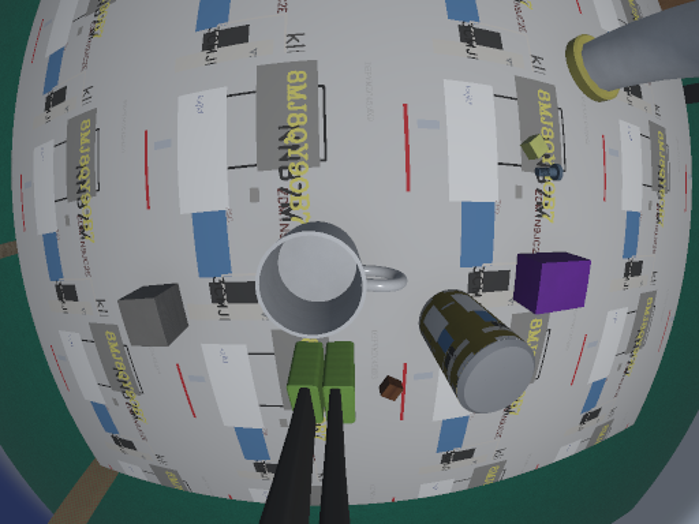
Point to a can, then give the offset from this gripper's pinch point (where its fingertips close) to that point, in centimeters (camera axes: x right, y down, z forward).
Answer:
(475, 351), offset (9.3, 2.8, 9.1)

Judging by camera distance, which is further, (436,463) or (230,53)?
(436,463)

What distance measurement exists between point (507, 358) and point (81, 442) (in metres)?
2.585

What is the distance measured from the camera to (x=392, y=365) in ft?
1.037

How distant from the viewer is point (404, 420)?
33.6cm

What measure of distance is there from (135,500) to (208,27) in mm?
2820

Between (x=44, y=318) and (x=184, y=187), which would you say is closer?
(x=184, y=187)

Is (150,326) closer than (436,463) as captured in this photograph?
Yes

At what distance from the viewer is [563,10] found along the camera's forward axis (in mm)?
225

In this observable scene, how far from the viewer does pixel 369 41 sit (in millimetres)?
241

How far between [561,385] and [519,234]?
250 millimetres

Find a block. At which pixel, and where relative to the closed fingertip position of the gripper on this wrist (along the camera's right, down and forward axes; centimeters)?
(391,388), offset (5.2, 10.1, 20.5)

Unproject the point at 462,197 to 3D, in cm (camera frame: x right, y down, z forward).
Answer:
(11.0, -6.3, 27.9)

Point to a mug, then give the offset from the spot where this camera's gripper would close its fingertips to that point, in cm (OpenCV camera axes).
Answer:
(317, 280), offset (-2.3, -1.5, 19.1)

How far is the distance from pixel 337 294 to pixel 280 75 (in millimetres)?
219

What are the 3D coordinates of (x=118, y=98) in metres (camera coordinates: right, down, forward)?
(-0.261, -0.184, 0.238)

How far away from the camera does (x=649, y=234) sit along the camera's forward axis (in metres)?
0.296

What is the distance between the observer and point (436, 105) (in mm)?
258

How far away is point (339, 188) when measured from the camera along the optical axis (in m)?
0.273

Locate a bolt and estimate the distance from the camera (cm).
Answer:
(553, 172), 26.1 cm

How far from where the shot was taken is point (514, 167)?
27.3cm
